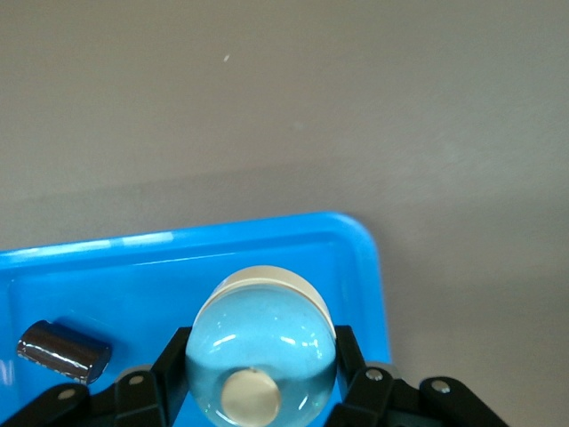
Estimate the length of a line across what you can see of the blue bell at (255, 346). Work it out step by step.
Physical span ≈ 5.5 cm
Endpoints: (187, 346), (335, 346)
Apparent span = 335 - 187 = 148 px
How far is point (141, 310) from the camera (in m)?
0.283
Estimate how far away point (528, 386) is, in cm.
26.7
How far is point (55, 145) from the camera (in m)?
0.290
